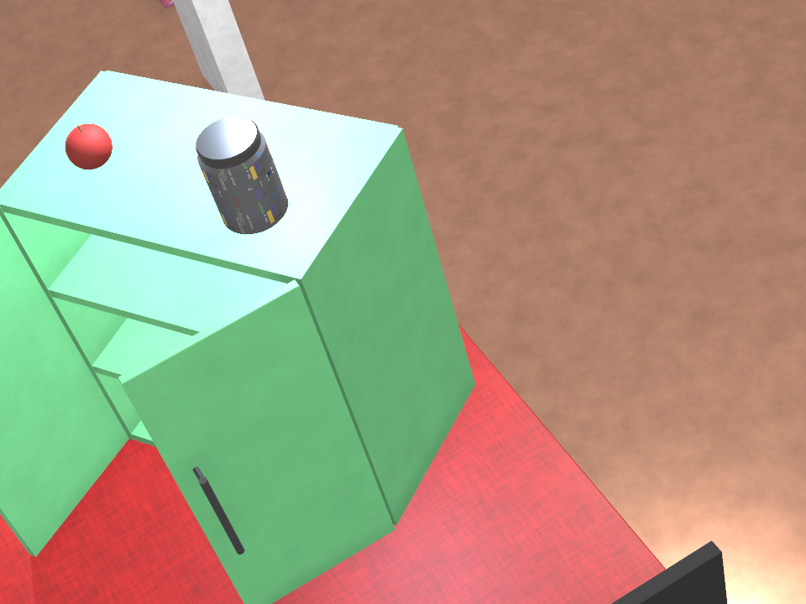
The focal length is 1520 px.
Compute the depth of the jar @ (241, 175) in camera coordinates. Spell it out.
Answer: One hundred seventy-nine centimetres
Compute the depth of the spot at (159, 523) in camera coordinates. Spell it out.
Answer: Two hundred twenty-eight centimetres
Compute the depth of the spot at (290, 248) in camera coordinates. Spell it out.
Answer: One hundred eighty-four centimetres
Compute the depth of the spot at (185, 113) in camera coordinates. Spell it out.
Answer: Two hundred six centimetres
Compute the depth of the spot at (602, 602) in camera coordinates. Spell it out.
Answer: Two hundred four centimetres
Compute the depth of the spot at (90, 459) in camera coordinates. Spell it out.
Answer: Two hundred thirty-three centimetres
